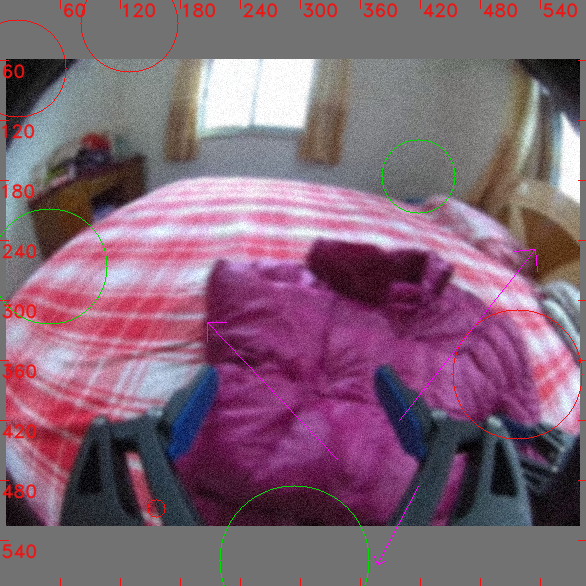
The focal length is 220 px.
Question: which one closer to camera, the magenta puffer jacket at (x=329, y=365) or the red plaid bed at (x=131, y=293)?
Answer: magenta puffer jacket

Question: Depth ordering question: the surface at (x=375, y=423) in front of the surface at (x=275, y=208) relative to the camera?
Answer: yes

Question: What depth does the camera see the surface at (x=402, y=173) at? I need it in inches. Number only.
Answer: 63.1

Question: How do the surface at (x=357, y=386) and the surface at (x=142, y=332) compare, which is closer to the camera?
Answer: surface at (x=357, y=386)

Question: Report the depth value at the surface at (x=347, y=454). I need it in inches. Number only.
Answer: 4.3

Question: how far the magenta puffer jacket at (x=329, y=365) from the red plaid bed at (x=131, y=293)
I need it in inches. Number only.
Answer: 10.2

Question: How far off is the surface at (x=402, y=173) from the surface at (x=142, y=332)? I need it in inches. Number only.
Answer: 87.3

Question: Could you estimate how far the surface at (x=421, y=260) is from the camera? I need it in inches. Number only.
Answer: 11.0

